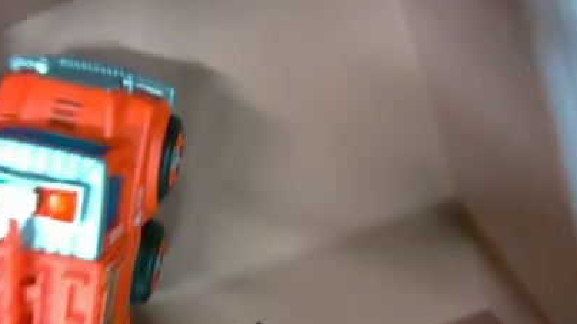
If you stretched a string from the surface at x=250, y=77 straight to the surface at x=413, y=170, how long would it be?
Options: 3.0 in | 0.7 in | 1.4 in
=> 3.0 in
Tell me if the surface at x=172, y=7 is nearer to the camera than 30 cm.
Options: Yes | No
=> Yes
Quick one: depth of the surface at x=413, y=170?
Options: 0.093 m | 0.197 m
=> 0.197 m
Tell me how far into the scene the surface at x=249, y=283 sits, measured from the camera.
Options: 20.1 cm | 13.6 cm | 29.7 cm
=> 20.1 cm
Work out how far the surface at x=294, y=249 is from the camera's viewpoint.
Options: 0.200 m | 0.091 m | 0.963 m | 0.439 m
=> 0.200 m
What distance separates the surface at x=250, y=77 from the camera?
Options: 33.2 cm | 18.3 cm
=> 18.3 cm
